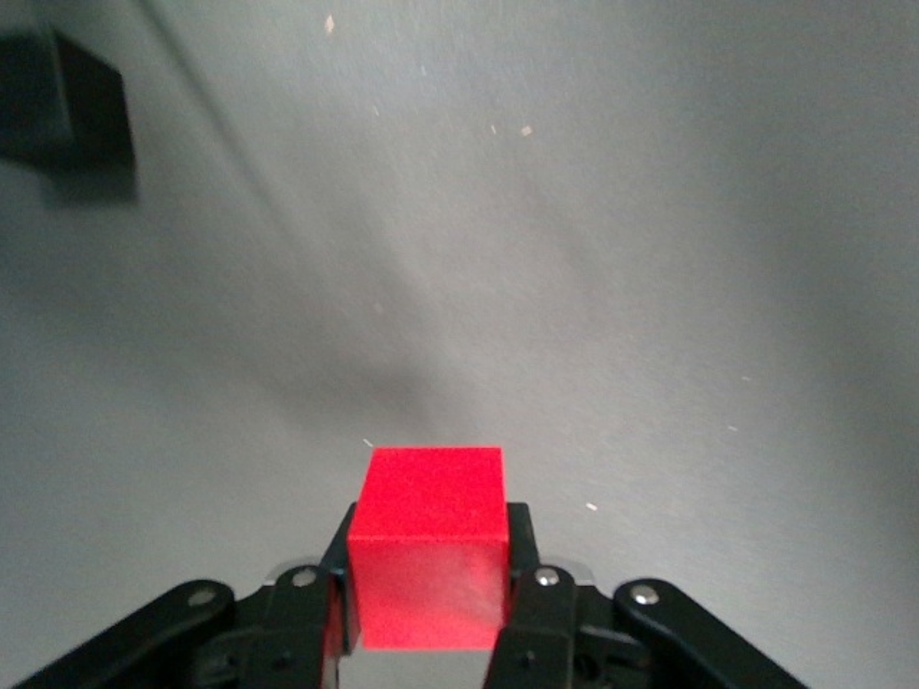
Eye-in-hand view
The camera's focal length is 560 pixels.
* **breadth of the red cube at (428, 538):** 1.4 inches.
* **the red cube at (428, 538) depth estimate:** 4.6 inches.
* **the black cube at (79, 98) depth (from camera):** 7.5 inches.
